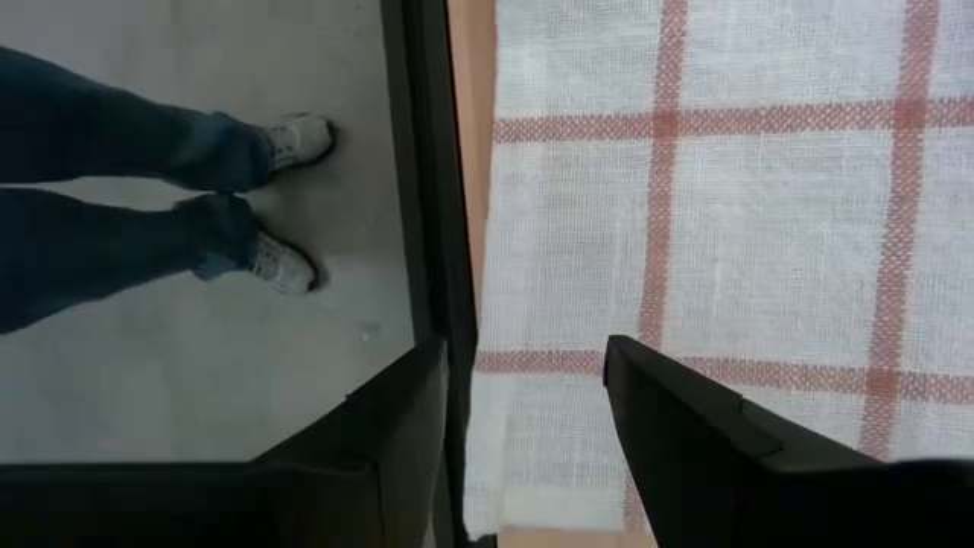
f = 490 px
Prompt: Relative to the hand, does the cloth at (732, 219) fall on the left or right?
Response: right

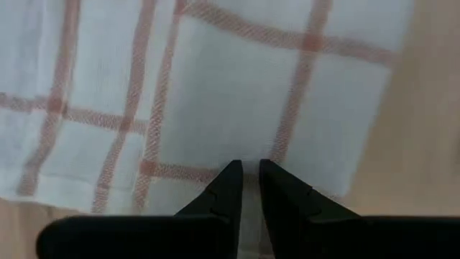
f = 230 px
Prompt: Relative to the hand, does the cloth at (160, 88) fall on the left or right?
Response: left

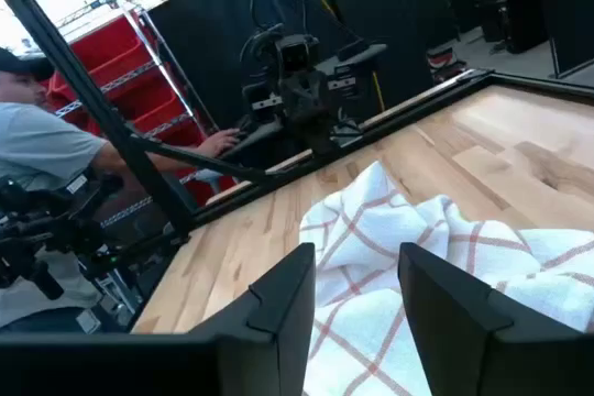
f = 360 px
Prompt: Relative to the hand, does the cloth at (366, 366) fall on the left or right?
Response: right

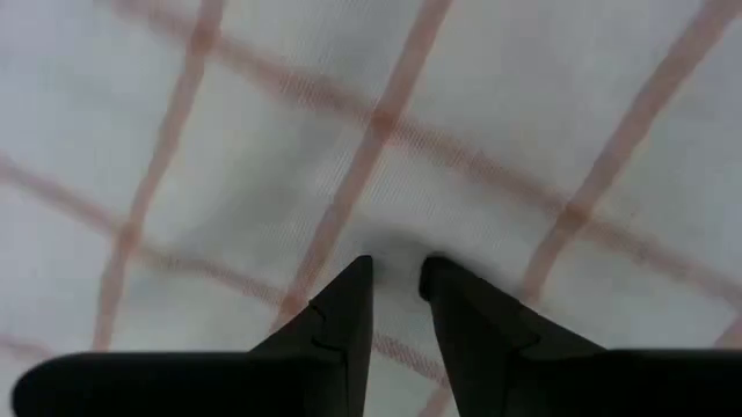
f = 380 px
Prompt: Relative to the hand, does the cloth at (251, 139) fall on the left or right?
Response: left

